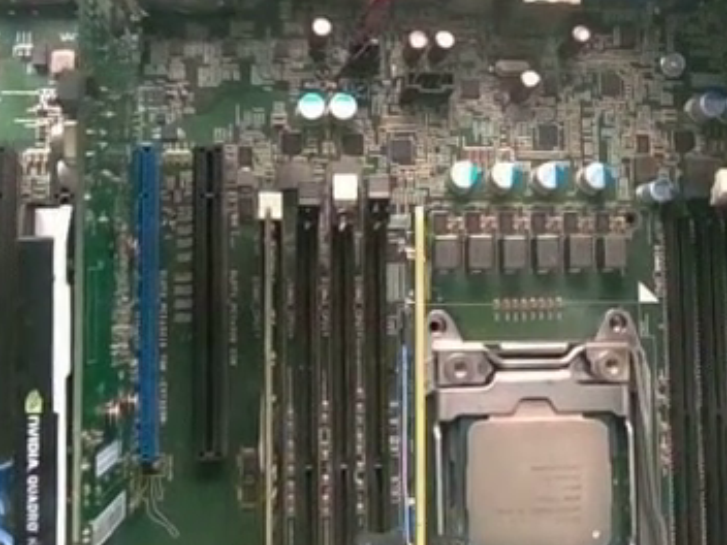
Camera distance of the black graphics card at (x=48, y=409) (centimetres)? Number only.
17.1

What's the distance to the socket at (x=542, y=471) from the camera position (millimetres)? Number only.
241

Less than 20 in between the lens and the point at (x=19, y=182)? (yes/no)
yes

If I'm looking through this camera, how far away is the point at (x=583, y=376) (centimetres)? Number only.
24.8

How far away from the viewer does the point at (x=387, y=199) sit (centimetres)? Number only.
23.0

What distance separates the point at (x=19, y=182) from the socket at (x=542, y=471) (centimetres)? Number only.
17.5

